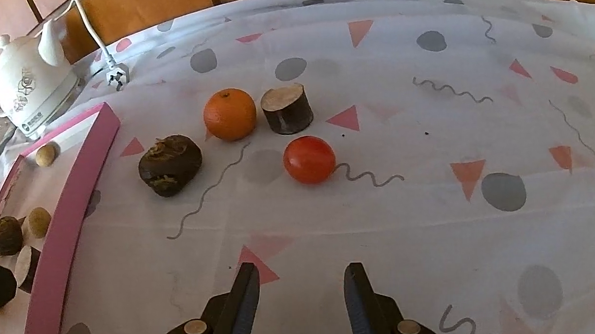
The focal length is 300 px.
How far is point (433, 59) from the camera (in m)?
0.230
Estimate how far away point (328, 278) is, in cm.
14.0
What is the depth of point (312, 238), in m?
0.156
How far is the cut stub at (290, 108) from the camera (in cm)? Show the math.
True size ≈ 3.2 cm
Endpoints: (265, 118), (308, 102)
Size in pixels = √((308 - 265)² + (118 - 102)²) = 46 px
Depth = focal length · true size / size in pixels = 300 · 3.2 / 46 = 20.9 cm
